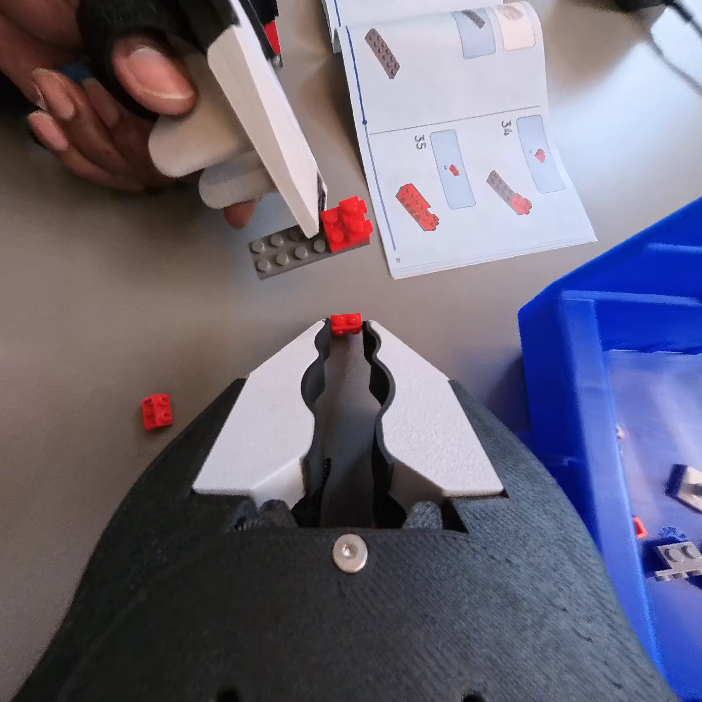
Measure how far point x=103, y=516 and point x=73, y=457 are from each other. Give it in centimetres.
3.3 centimetres

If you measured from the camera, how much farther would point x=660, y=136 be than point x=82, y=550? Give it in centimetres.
6.2 centimetres

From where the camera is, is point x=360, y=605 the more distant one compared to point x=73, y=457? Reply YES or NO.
NO

